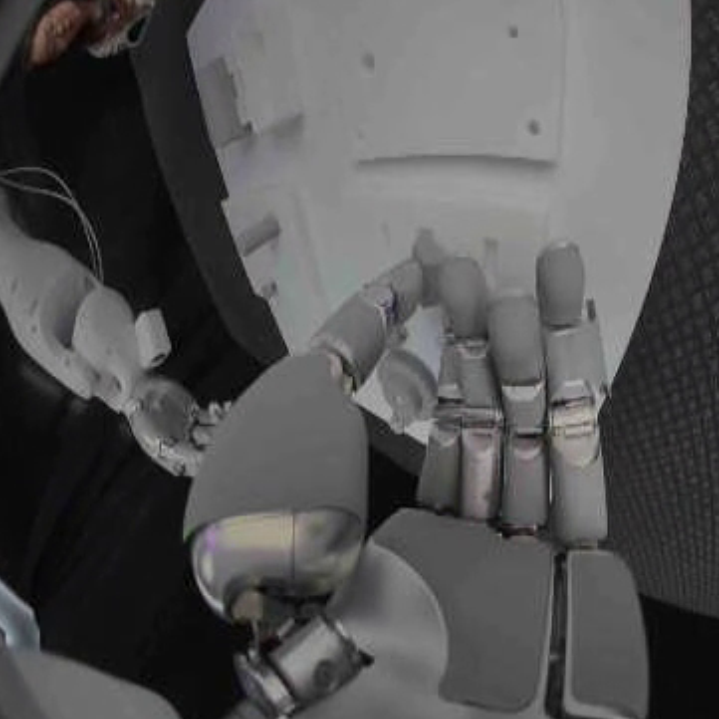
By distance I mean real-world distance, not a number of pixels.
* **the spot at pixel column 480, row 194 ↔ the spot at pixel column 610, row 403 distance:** 0.12 m
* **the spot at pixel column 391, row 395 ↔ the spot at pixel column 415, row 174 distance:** 0.15 m
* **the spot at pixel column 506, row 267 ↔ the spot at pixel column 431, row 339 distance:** 0.08 m
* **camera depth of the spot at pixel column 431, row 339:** 0.19 m
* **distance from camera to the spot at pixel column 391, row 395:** 0.23 m
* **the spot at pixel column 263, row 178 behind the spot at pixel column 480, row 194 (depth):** 0.11 m
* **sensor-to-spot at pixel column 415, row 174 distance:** 0.13 m
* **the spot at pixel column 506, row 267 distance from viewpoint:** 0.12 m
